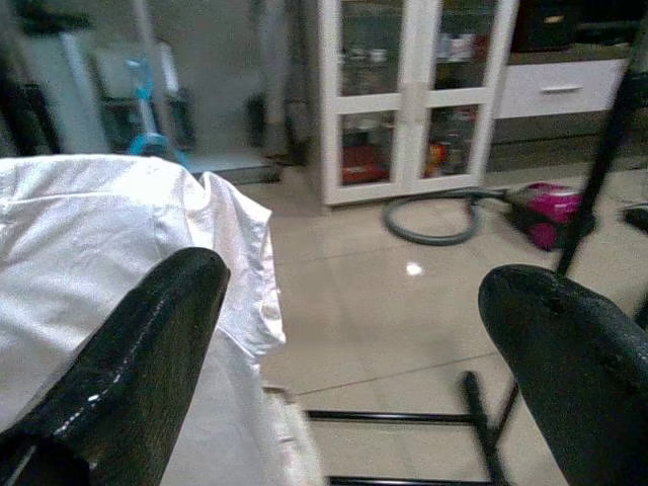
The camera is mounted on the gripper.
Is the distance from the camera to pixel column 333, row 63 greater than the distance to the garment seen at column 111, row 233? Write 1 for yes and 0 for no.
1

Tell me the distance from the viewpoint to pixel column 188, row 377.
approximately 3.2 inches

If you stretched a string from pixel column 100, row 335 straight to the garment seen at column 111, row 233, how long would it be?
approximately 7.7 inches

need distance pixel column 37, row 225 to pixel column 517, row 311
approximately 9.3 inches

If I'm looking through this camera, how far away is pixel column 517, row 311?
approximately 3.4 inches

distance from camera to pixel column 37, row 225?
approximately 8.6 inches

